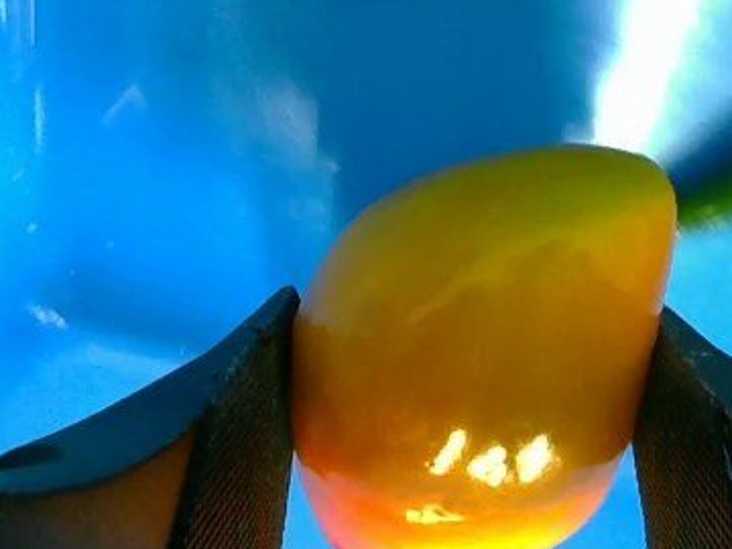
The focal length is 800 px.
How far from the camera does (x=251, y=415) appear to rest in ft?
0.348

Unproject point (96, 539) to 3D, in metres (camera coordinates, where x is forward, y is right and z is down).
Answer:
(0.066, -0.020, 0.020)

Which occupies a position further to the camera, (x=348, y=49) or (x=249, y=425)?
(x=348, y=49)

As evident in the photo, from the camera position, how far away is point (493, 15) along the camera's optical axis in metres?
0.148

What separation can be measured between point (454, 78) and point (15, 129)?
9.0cm

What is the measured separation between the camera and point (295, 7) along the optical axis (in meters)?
0.152

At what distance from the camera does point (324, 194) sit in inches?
7.09

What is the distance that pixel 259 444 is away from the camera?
10.9 centimetres

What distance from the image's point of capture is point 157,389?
0.103 meters

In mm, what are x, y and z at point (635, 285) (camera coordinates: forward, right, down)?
(115, 40, 2)

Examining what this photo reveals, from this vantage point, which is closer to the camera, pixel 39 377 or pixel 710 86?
pixel 710 86

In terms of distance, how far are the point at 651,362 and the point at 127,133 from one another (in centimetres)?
11.8

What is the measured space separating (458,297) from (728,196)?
0.080 metres

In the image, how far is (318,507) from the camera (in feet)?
0.433

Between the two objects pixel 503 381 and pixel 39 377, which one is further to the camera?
pixel 39 377

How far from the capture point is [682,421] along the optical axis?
3.92 inches

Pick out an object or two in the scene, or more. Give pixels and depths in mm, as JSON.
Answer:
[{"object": "yellow-orange fruit", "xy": [482, 356], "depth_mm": 110}]

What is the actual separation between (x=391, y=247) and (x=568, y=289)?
0.026 m
